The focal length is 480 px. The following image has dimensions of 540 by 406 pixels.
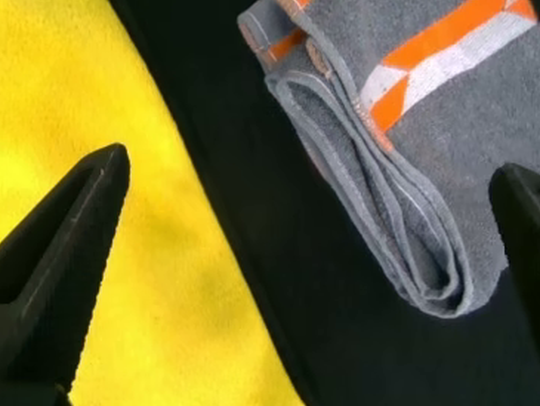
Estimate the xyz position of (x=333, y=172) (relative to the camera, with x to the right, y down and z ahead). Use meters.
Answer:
(0.034, -0.016, 0.262)

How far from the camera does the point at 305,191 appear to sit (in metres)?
0.263

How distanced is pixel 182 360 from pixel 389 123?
0.165 metres

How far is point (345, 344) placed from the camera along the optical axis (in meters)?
0.272

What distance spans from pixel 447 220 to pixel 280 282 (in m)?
0.095

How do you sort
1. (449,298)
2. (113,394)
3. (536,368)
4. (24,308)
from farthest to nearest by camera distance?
1. (536,368)
2. (449,298)
3. (113,394)
4. (24,308)

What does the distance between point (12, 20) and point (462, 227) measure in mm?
251

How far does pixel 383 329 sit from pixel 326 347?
0.039 m

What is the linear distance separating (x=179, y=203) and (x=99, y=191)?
13.1cm

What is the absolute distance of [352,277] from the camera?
0.900 feet

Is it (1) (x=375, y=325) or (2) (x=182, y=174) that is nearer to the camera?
(2) (x=182, y=174)

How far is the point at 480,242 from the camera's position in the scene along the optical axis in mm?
277

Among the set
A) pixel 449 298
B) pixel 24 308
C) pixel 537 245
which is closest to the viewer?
pixel 24 308

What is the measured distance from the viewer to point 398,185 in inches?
10.24

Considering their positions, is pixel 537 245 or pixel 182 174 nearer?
pixel 537 245

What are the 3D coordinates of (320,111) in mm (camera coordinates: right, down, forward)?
(27, -49, 258)

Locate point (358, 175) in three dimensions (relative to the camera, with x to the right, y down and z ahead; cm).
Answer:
(4.9, -1.5, 26.5)

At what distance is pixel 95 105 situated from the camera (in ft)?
0.720

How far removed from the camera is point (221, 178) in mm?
245

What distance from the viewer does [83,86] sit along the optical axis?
0.714ft

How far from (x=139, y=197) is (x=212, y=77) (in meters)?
0.072

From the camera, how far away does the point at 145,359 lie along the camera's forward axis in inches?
8.77

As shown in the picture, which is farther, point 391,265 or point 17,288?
point 391,265
